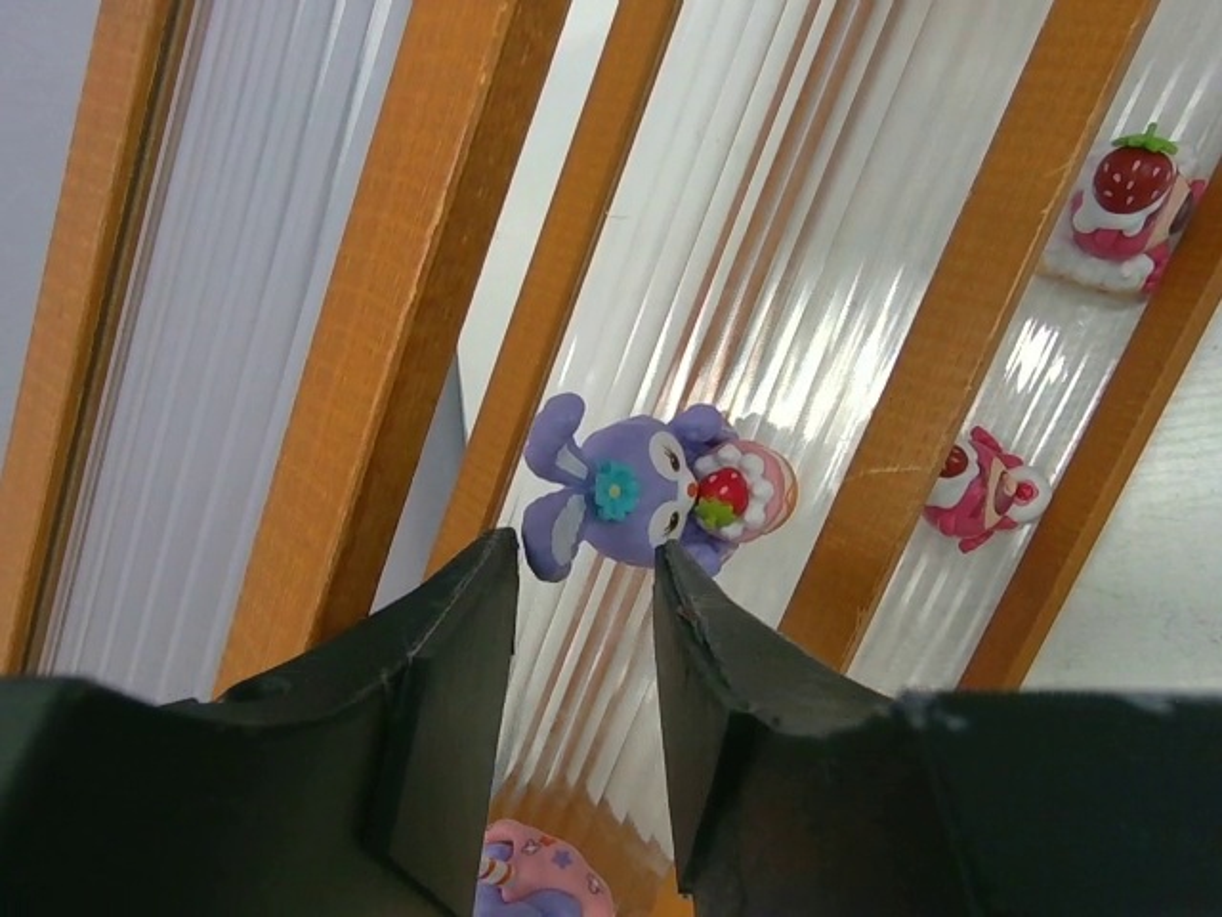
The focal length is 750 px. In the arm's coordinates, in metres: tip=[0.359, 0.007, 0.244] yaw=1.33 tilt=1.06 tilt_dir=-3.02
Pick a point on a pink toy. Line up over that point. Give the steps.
Pink toy: at (986, 491)
Going straight down, the gripper lands at: (582, 553)
Offset right in the image: about 0.054 m
Offset up in the image: about 0.018 m
Image right, in the arm's axes = (cos(yaw), sin(yaw)) = (cos(1.33), sin(1.33)) = (0.238, 0.971)
Image up, in the arm's axes = (-sin(yaw), cos(yaw)) = (-0.971, 0.238)
Move = offset right * image right + offset up * image up = 0.054 * (0.238, 0.971) + 0.018 * (-0.971, 0.238) = (-0.005, 0.057) m
Goal = tip + move = (0.359, 0.007) + (-0.005, 0.057) = (0.354, 0.064) m
Length of the move = sqrt((-0.005)^2 + 0.057^2) = 0.057 m
Lined up to begin with (within 0.02 m)? 0.057 >= 0.02, so no
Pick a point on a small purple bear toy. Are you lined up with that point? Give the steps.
Small purple bear toy: at (646, 482)
Going straight down, the gripper lands at: (582, 553)
Offset right in the image: about 0.000 m
Offset up in the image: about 0.016 m
Image right, in the arm's axes = (cos(yaw), sin(yaw)) = (cos(1.33), sin(1.33)) = (0.238, 0.971)
Image up, in the arm's axes = (-sin(yaw), cos(yaw)) = (-0.971, 0.238)
Move = offset right * image right + offset up * image up = 0.000 * (0.238, 0.971) + 0.016 * (-0.971, 0.238) = (-0.016, 0.004) m
Goal = tip + move = (0.359, 0.007) + (-0.016, 0.004) = (0.343, 0.011) m
Length of the move = sqrt((-0.016)^2 + 0.004^2) = 0.016 m
Lined up (within 0.02 m)? 0.016 < 0.02, so yes
